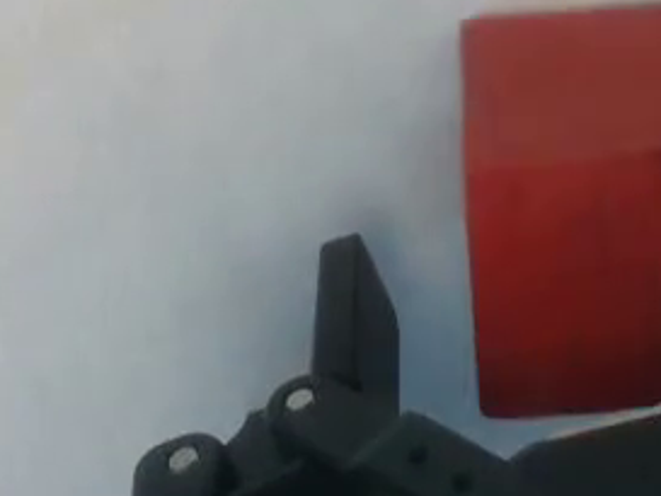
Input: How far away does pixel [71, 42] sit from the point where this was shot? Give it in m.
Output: 0.261m.
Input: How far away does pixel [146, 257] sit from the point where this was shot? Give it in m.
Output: 0.284m.
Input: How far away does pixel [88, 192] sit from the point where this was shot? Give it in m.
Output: 0.277m.
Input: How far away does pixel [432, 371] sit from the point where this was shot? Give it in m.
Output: 0.295m.
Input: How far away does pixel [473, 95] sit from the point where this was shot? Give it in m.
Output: 0.236m.
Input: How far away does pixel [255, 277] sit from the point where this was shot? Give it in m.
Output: 0.285m.
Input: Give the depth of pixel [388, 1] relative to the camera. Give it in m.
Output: 0.254m.
